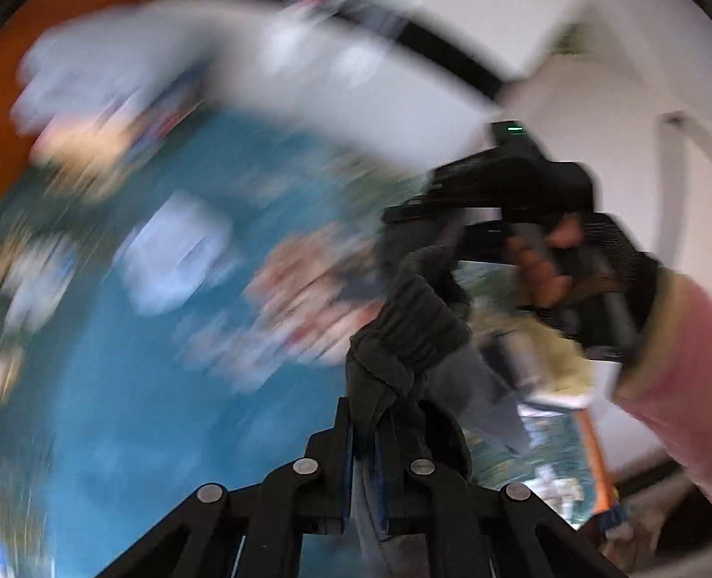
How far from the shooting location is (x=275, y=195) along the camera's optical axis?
88.6 centimetres

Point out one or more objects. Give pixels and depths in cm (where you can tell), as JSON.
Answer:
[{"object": "blurred teal floral bed", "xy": [117, 423], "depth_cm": 33.3}, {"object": "white wardrobe", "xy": [364, 86], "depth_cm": 144.1}, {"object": "dark grey garment", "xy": [409, 333]}, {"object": "bed cover", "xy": [117, 373], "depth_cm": 38.3}]

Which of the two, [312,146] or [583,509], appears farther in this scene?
[312,146]

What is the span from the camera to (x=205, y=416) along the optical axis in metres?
0.419

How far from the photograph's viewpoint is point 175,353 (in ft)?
1.515

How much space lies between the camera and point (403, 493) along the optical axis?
6.5cm

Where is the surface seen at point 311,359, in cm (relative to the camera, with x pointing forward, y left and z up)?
(57.8, 8.5, -13.4)

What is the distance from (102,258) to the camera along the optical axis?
0.492 metres

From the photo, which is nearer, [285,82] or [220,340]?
[220,340]

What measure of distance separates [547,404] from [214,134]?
142.1cm

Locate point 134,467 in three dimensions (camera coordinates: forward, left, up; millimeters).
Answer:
(306, 326, -248)

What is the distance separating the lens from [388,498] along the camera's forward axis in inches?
2.48

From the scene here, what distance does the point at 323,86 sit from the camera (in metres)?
1.409

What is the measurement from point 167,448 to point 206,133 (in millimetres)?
1083

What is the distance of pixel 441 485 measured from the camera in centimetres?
6.2

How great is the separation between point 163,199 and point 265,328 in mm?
468

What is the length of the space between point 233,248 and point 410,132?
1464 mm

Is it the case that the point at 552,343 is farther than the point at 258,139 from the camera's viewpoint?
No
